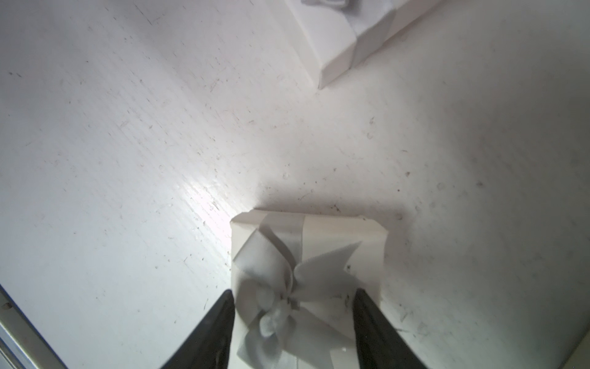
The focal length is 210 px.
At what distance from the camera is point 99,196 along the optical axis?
0.142m

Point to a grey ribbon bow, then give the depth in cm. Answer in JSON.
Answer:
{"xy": [326, 271], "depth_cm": 9.3}

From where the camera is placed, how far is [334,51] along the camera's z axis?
9.0 centimetres

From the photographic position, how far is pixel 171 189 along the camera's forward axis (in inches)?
5.40

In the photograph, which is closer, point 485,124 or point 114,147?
point 485,124

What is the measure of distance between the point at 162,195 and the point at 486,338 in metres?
0.221

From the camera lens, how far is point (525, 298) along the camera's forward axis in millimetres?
122

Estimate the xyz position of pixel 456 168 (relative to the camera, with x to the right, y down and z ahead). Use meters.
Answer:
(0.096, -0.007, 0.121)

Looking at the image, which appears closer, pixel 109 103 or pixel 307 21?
pixel 307 21

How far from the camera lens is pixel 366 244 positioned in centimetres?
9.2

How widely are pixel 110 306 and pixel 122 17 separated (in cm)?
18.3

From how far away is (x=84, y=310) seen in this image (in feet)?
0.492

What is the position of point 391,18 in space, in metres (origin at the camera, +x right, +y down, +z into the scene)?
(0.044, -0.067, 0.091)

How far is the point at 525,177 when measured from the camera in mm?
118

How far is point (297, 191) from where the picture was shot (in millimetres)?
130

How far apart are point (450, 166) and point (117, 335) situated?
0.247m

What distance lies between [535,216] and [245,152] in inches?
6.85

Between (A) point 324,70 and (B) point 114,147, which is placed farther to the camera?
(B) point 114,147
